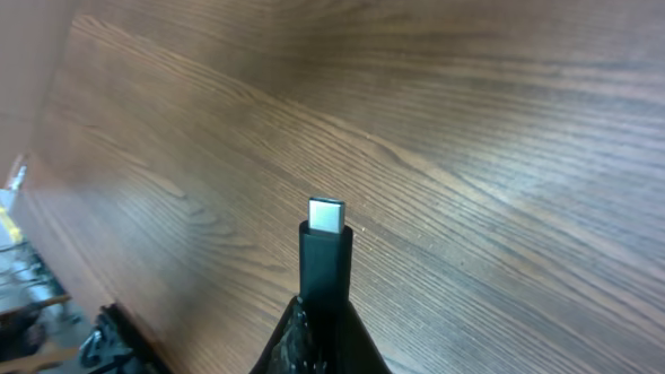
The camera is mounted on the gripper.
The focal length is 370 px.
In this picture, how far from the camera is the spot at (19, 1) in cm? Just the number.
64
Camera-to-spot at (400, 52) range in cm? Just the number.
35
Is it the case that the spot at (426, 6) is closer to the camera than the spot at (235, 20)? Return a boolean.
True
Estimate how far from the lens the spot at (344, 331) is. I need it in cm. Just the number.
7
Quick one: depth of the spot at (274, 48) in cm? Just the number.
43
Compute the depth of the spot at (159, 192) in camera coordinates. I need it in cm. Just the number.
50
